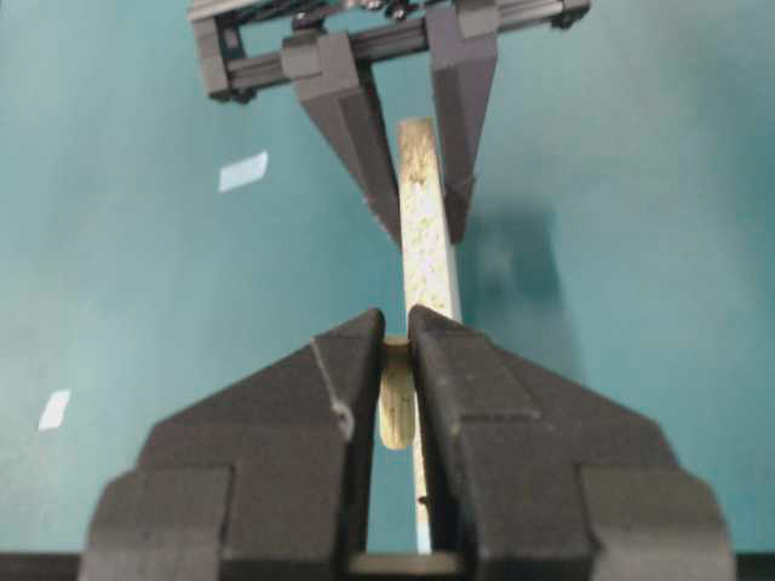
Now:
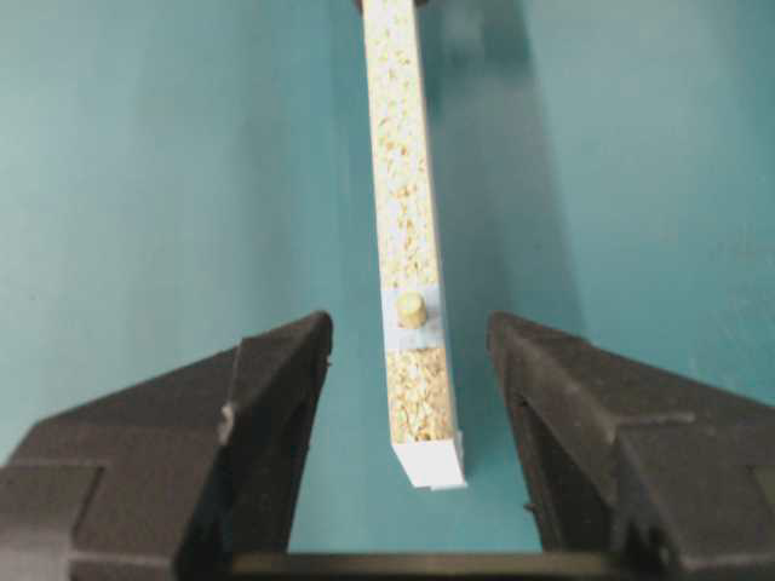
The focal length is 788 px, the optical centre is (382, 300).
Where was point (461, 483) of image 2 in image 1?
out of view
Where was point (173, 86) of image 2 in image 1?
[233, 319]
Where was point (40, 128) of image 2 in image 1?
[114, 359]
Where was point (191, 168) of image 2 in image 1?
hidden
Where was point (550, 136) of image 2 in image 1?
[580, 361]
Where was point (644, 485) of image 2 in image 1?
on the gripper
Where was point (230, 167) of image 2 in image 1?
hidden
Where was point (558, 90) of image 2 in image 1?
[586, 317]
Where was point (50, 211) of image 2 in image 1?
[116, 437]
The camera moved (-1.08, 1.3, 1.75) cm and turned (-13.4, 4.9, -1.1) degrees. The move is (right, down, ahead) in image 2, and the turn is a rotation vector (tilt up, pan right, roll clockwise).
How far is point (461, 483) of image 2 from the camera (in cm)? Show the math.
Same point in image 1: out of view, so can't triangulate
Estimated depth ≈ 22.5 cm
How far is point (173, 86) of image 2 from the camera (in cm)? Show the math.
Same point in image 1: (233, 319)
Lens distortion: small
Without the rotation = (233, 319) rotated by (13.4, -4.9, 1.1) degrees = (159, 127)
Parallax in y = 127 - 86 = 41 px
Pixels from centre = 127 - 300 = -173 px
Depth = (focal length × move down - pixels from centre × move ahead) / parallax = (788 × 1.3 - (-173) × 1.75) / 41 = (1024.4 - (-302.75)) / 41 = 1327.15 / 41 = 32.4 cm
